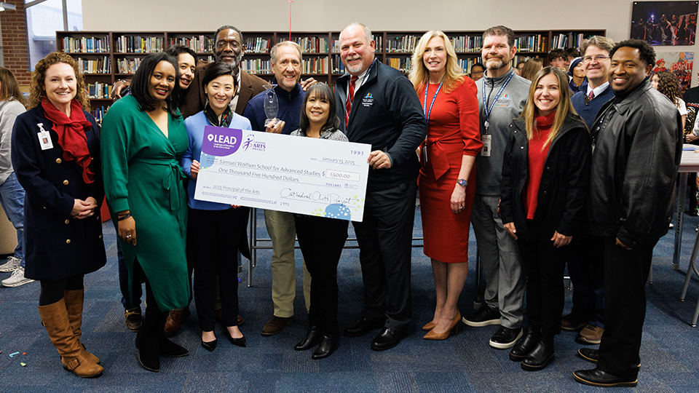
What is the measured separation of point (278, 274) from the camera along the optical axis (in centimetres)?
275

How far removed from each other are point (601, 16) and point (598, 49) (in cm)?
620

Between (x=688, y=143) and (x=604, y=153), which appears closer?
(x=604, y=153)

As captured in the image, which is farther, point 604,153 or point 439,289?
point 439,289

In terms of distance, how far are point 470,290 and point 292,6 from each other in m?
6.27

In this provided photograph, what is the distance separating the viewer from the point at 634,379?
214cm

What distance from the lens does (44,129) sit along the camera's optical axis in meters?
2.04

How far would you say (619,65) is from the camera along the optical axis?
78.7 inches

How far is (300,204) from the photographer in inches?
88.3

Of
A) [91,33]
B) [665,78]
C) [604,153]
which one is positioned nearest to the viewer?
[604,153]

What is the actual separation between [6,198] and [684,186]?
531cm

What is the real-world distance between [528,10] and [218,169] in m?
7.33

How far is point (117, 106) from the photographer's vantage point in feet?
6.75

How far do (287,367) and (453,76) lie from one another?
5.85 ft

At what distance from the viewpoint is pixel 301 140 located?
2.25 metres

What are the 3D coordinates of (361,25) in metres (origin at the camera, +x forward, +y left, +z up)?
(2.38, -0.06, 0.91)

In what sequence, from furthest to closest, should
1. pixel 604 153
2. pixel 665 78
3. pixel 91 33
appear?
1. pixel 91 33
2. pixel 665 78
3. pixel 604 153

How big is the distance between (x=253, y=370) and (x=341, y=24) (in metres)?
6.77

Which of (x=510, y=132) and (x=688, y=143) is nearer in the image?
(x=510, y=132)

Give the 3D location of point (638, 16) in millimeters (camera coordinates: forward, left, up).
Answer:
(7684, -4972, 3104)

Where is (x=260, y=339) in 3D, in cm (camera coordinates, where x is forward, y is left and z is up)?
(266, 53, -85)

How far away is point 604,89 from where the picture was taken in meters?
2.66

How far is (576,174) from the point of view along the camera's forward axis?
2107 mm
